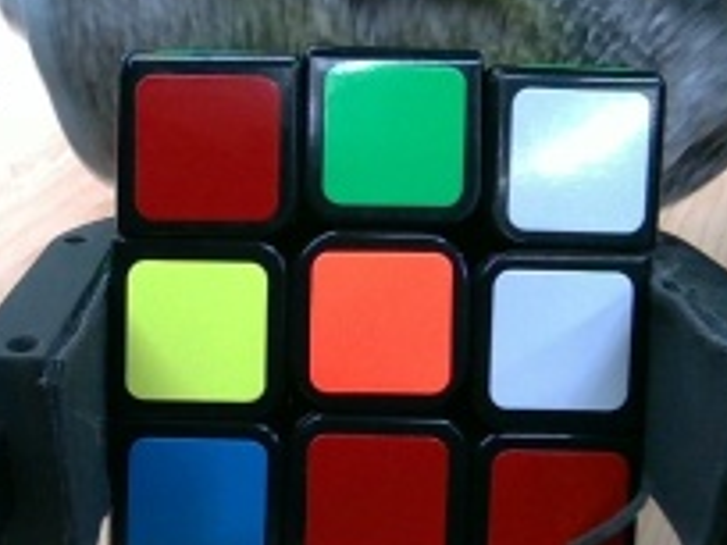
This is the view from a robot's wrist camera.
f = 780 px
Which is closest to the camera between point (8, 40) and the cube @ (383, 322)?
The cube @ (383, 322), by the look of it.

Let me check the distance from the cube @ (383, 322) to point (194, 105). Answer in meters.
That's roughly 0.032 m.

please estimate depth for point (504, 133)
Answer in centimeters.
It's 8.7 cm away.

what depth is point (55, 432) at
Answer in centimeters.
Maybe 7.0 cm.

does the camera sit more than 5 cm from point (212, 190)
yes

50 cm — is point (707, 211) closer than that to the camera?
yes

